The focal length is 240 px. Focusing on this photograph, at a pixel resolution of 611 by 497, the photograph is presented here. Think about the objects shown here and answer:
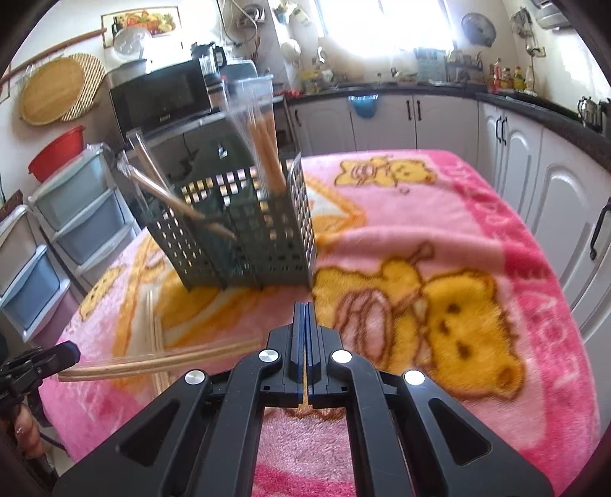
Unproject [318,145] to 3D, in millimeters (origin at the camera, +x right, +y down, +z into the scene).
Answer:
(108, -751, 1541)

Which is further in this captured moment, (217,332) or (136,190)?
(136,190)

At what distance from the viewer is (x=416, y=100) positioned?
104.5 centimetres

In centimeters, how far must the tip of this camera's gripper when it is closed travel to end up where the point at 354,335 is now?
8.4

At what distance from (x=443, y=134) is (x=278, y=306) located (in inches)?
56.55

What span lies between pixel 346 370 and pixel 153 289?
33.7cm

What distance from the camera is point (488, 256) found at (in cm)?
20.3

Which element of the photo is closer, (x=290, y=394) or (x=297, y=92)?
(x=290, y=394)

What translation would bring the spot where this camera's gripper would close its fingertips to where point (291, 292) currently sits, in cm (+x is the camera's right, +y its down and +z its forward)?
(-1.3, 0.7, 11.9)

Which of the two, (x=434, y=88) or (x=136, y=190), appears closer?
(x=136, y=190)

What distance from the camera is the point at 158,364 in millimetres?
189

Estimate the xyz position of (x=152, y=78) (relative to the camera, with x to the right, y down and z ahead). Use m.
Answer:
(-0.579, -0.663, 0.568)

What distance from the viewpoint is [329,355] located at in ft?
0.26

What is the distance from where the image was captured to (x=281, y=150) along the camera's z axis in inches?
57.39

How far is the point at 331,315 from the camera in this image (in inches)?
8.39

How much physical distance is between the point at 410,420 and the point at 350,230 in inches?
10.26

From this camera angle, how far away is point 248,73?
1.27 meters

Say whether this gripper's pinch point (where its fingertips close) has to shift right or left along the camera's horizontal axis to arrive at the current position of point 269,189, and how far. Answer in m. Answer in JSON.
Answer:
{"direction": "left", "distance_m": 0.028}

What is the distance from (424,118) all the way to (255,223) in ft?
4.57

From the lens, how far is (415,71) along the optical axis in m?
1.24

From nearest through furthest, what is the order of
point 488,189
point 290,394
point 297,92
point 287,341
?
point 290,394, point 287,341, point 488,189, point 297,92

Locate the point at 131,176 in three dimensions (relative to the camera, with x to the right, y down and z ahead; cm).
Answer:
(-14.6, -6.4, 15.2)

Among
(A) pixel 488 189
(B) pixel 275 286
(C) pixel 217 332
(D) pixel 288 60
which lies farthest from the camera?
(D) pixel 288 60

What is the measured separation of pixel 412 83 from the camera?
1.21 metres

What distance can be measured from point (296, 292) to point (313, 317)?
141 mm

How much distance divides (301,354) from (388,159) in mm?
540

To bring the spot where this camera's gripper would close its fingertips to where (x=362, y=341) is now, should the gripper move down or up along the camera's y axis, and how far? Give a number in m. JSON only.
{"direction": "down", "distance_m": 0.039}
